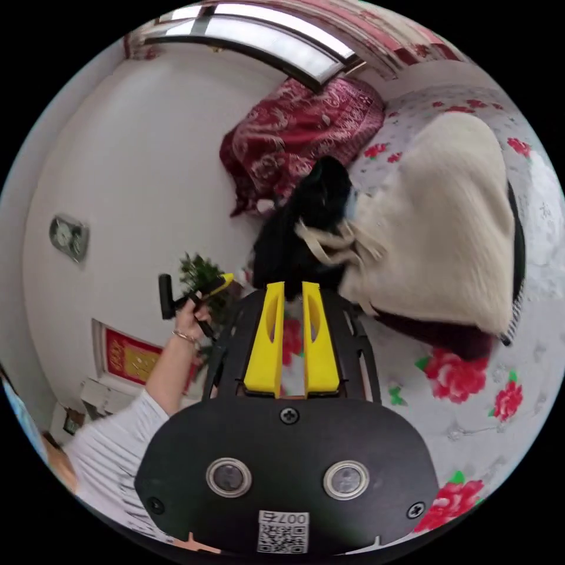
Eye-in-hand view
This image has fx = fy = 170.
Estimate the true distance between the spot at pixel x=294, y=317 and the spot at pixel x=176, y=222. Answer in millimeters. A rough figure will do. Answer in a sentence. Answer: They're about 938 mm apart.
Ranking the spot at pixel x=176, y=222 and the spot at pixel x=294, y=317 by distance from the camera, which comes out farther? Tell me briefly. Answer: the spot at pixel x=176, y=222
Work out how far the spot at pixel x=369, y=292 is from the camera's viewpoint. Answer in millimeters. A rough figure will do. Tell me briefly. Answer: Looks like 232 mm.
